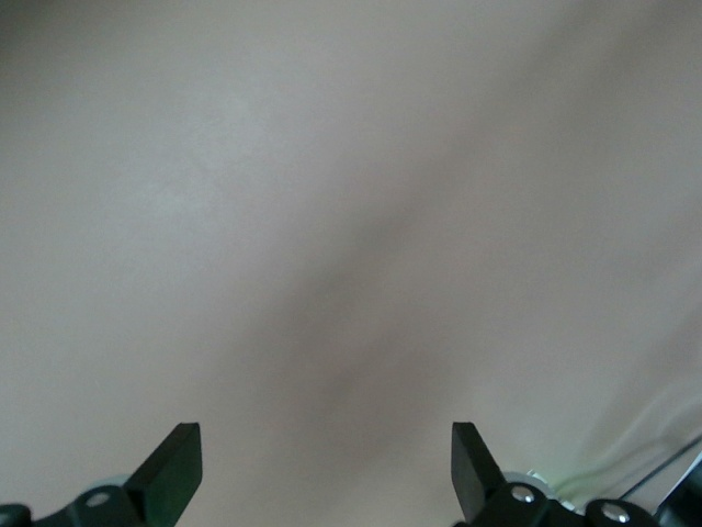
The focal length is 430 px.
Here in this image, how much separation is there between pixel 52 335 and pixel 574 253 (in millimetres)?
670

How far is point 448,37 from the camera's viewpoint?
0.512m

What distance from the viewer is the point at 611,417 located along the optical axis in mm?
641

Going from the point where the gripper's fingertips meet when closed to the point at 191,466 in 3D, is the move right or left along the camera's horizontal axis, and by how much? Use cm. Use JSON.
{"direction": "left", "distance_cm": 4.5}

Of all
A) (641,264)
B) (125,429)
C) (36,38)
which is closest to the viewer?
(36,38)

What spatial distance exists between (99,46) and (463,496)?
0.545 m

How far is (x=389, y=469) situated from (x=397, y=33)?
0.569 m

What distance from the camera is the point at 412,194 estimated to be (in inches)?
21.15

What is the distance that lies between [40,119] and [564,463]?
2.701 feet

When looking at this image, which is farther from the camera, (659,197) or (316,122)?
(659,197)

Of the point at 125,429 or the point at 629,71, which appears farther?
the point at 629,71

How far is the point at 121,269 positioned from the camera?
19.47 inches

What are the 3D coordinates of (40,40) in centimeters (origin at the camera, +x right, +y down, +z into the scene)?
(-33.1, -24.0, 44.5)

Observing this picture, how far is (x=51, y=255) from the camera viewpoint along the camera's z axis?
0.477 m

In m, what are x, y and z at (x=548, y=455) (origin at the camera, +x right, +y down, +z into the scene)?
(0.292, 0.280, 0.633)

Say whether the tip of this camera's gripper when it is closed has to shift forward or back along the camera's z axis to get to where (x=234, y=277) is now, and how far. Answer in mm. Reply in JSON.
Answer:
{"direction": "forward", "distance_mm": 354}

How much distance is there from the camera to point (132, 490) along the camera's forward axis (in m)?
0.113

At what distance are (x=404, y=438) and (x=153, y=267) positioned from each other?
0.399 metres

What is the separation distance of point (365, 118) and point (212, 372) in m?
0.367

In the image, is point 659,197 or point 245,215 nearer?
point 245,215

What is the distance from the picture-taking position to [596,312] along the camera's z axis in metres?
0.605

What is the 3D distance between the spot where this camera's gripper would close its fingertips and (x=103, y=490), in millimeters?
77

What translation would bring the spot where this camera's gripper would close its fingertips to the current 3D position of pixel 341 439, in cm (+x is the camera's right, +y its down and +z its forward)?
(-0.7, 17.0, 41.0)

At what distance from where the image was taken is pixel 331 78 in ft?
1.633

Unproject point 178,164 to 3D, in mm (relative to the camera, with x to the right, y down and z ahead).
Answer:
(-203, -120, 488)

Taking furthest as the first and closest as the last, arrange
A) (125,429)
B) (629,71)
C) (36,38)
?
(629,71)
(125,429)
(36,38)

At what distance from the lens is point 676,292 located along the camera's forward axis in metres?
0.624
